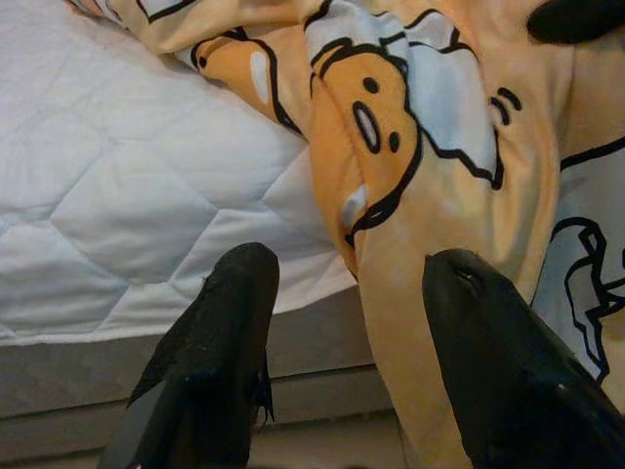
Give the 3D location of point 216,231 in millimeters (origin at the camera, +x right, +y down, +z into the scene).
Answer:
(-83, -5, 332)

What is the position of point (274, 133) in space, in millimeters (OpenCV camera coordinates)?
(-33, -84, 321)

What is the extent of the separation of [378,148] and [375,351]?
0.167 metres

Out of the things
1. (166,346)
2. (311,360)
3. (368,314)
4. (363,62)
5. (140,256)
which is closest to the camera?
(166,346)

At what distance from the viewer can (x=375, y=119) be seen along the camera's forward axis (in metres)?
0.250

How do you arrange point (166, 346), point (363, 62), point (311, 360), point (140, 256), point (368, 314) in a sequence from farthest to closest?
point (311, 360)
point (140, 256)
point (368, 314)
point (363, 62)
point (166, 346)

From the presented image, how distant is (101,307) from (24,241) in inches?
3.39

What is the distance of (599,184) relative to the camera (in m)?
0.265

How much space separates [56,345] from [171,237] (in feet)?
0.647

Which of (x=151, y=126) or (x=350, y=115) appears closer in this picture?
(x=350, y=115)

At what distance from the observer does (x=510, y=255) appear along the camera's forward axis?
25.9 centimetres

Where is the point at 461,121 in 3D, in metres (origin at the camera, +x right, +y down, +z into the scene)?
(0.093, -0.073, 0.251)

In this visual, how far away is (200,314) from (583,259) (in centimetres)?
29.6

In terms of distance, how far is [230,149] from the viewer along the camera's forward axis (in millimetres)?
326

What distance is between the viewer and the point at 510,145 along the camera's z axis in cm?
25.0

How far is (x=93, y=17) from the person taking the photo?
0.517 meters

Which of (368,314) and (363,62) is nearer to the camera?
(363,62)

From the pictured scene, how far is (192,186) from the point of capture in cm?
32.6

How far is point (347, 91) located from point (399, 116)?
0.040m

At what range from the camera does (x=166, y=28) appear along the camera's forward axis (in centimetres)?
36.9

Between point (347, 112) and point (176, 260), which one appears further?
point (176, 260)

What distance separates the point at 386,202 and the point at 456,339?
178 millimetres

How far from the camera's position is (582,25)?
0.264 meters
